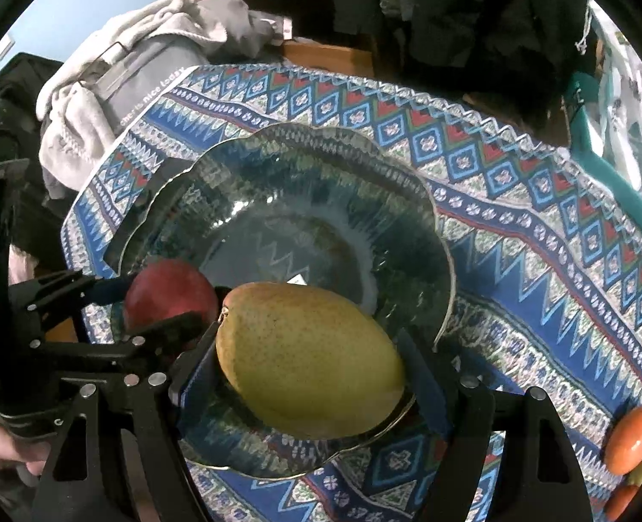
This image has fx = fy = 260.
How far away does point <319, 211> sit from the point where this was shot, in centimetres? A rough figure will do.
19 centimetres
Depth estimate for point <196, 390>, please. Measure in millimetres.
71 millimetres
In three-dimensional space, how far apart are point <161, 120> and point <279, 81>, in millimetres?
204 millimetres
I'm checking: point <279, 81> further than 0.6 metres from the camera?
no
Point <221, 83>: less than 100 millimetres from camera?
no
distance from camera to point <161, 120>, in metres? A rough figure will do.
0.31 metres
